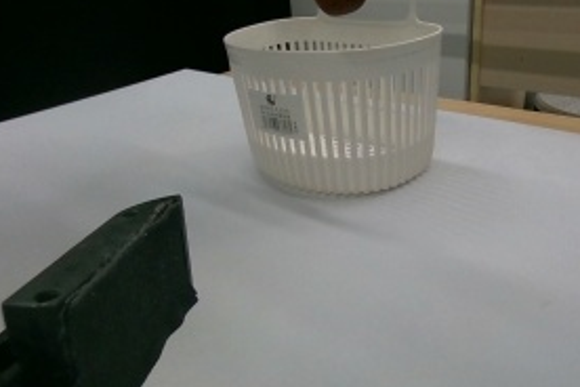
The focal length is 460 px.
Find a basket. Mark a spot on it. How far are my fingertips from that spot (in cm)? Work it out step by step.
Where the fingertips would meet: at (390, 211), depth ≈ 11.2 cm
Basket: at (335, 74), depth ≈ 27.1 cm
Ahead = object depth - fingertip depth = 27.1 - 11.2 = 15.9 cm
Right of the fingertips ≈ -2.0 cm
Down from the fingertips ≈ -7.2 cm
Distance = √(ahead² + right² + down²) = √(15.9² + (-2.0)² + (-7.2)²) = 17.6 cm
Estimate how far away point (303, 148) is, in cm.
30.3
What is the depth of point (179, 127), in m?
0.465
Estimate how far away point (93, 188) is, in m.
0.354
